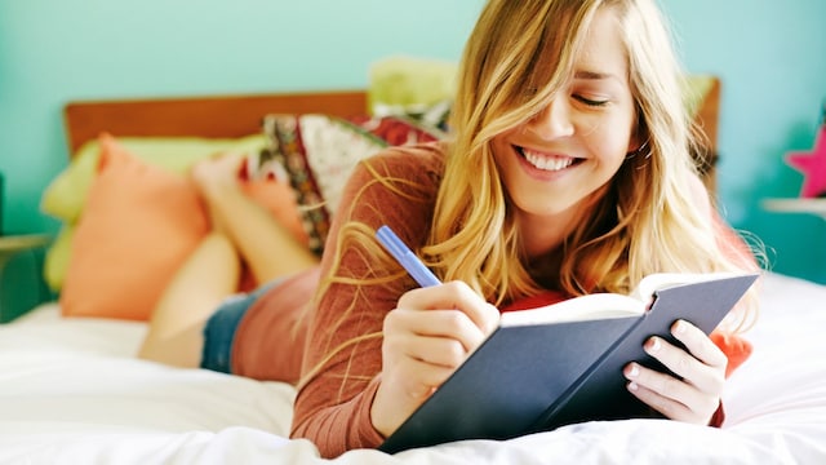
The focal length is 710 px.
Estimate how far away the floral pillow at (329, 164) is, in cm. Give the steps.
Endpoints: (311, 251), (432, 132)
Physical size ~ 34.6 cm
Size in pixels = sqrt((432 - 311)**2 + (251 - 132)**2) = 170 px
Distance from the camera = focal length * physical size / size in pixels = 710 * 34.6 / 170 = 144.5 cm
